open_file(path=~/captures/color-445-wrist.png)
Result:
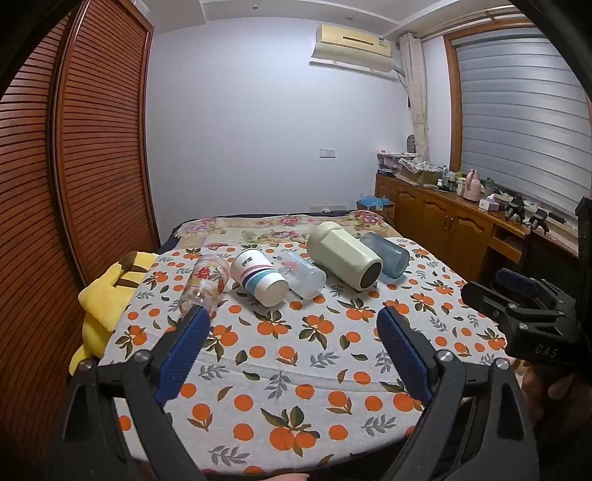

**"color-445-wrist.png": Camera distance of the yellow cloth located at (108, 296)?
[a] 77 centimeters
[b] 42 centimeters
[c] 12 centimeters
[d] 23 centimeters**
[b]

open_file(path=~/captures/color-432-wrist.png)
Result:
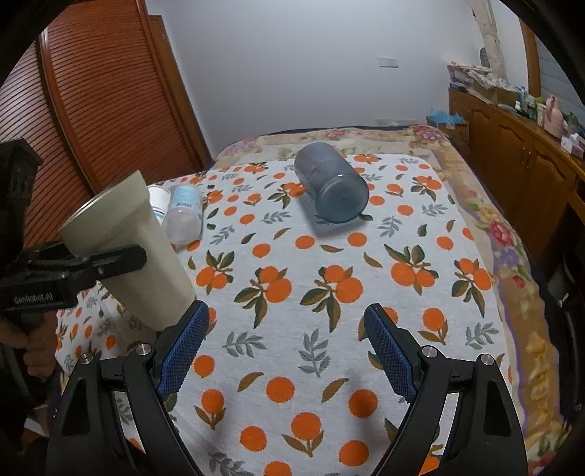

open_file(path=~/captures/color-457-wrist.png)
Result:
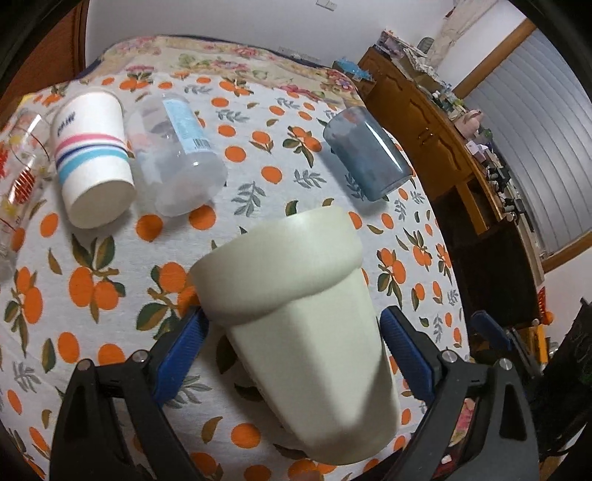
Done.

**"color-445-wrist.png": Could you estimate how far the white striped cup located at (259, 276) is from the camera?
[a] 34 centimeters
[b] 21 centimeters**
[a]

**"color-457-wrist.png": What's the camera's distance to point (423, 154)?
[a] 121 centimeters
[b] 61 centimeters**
[a]

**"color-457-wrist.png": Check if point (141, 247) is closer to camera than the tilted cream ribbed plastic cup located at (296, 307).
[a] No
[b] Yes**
[a]

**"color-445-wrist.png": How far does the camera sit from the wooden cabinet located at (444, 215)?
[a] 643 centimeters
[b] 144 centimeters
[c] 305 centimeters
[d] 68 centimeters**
[b]

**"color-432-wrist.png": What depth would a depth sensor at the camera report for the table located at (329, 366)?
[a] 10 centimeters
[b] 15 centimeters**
[b]

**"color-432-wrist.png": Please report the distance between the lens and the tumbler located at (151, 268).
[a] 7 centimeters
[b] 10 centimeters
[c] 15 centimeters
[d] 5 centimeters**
[c]

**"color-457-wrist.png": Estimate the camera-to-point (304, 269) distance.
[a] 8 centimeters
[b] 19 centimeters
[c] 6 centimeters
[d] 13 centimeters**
[a]

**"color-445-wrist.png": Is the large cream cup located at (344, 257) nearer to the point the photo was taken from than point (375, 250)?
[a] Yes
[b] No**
[a]

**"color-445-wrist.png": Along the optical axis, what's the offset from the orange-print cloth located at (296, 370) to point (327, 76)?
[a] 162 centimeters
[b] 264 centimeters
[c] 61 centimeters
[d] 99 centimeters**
[a]

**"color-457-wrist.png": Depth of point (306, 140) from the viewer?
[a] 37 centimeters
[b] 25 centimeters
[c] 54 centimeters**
[b]

